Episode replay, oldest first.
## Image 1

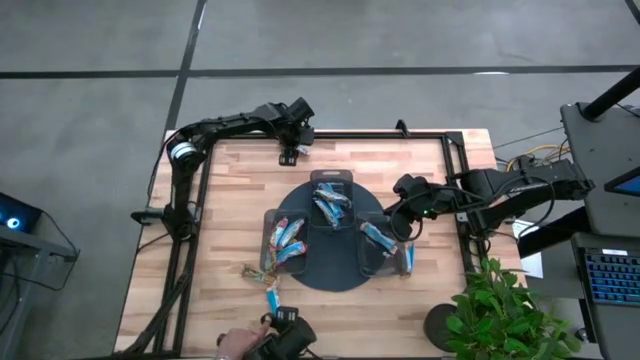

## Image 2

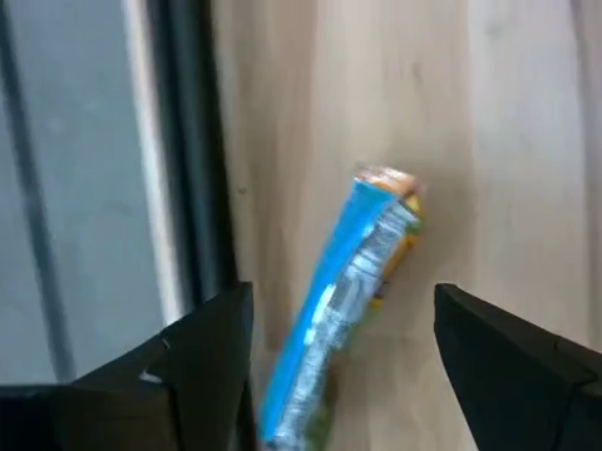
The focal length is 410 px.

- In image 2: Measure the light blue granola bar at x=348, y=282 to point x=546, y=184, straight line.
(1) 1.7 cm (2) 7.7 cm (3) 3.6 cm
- 2
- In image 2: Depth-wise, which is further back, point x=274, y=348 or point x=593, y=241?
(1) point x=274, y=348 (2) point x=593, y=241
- 1
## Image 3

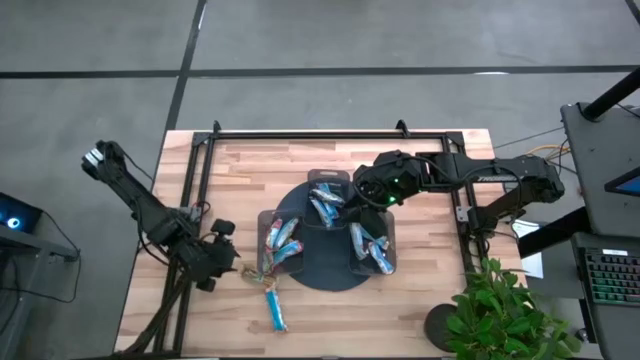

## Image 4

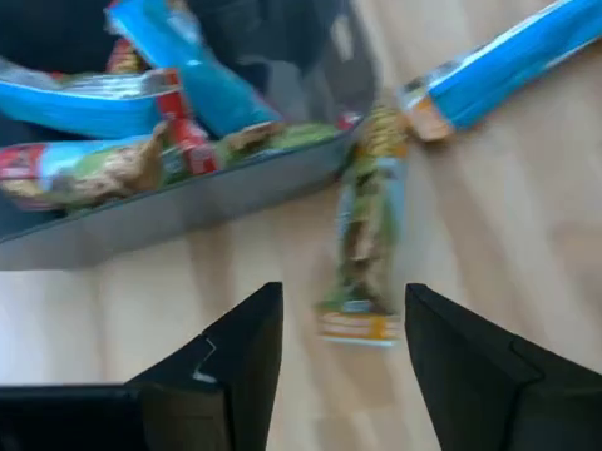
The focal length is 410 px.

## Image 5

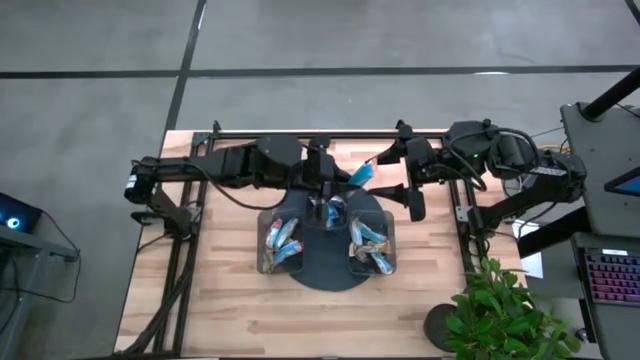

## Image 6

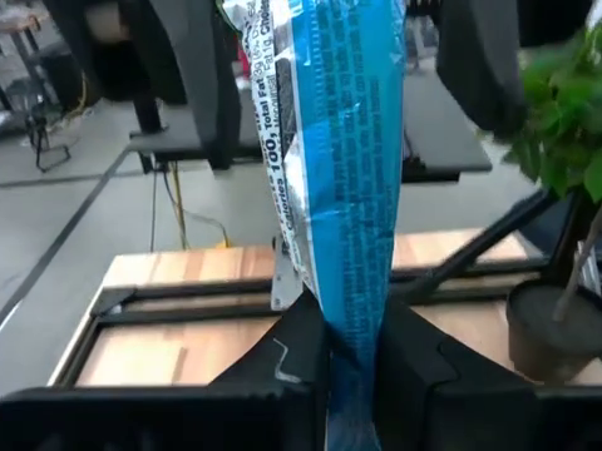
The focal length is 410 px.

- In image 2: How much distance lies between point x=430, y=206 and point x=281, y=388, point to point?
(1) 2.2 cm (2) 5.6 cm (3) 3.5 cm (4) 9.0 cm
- 4
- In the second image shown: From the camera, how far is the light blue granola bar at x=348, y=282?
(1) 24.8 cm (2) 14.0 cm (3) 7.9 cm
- 2
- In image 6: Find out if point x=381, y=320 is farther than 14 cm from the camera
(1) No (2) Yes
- 1
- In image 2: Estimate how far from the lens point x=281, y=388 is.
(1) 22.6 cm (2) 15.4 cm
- 2
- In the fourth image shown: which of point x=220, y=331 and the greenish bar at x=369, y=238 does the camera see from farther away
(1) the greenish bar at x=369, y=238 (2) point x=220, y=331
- 1
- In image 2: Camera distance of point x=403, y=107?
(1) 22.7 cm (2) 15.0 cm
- 2
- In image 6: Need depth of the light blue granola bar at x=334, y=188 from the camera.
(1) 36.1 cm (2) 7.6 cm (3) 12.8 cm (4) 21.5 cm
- 2
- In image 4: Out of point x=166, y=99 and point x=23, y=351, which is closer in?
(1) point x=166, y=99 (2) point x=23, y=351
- 1
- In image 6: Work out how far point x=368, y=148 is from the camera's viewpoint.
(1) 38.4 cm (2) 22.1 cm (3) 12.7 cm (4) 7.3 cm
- 4
